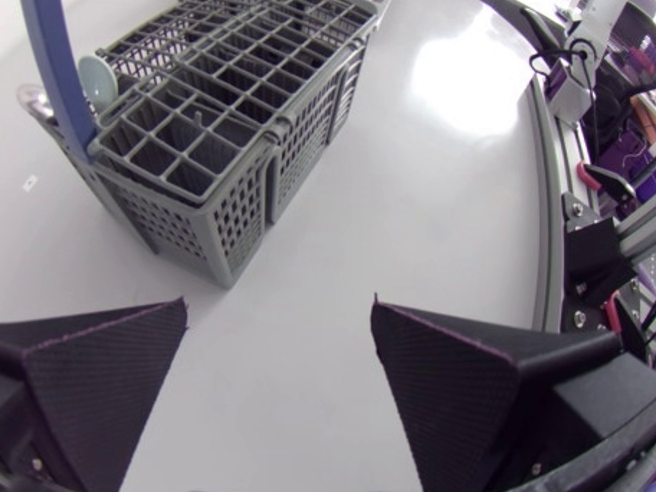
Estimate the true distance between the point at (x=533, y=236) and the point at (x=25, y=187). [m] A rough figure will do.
approximately 0.53 m

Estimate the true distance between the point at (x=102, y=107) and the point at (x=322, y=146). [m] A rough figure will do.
approximately 0.18 m

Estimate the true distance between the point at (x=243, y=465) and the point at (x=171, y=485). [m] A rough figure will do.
approximately 0.05 m

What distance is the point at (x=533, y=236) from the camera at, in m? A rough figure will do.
approximately 0.30 m

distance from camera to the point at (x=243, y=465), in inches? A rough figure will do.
approximately 7 in

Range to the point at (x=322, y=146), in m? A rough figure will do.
approximately 0.27 m

